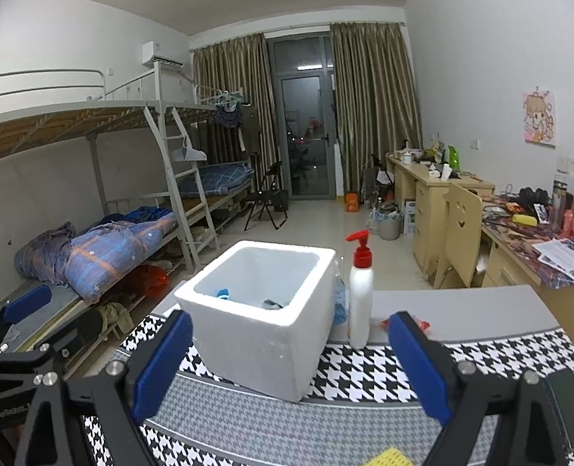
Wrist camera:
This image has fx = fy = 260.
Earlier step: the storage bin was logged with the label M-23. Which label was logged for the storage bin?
M-23
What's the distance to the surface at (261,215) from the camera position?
3.56 m
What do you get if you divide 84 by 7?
Dividing 84 by 7 gives 12.
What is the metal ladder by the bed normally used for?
Climbing to the top bunk
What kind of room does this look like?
A dorm room
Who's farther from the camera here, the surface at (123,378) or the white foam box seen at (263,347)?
the white foam box seen at (263,347)
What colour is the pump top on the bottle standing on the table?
The pump top is red.
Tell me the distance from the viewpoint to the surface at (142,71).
2.51 m
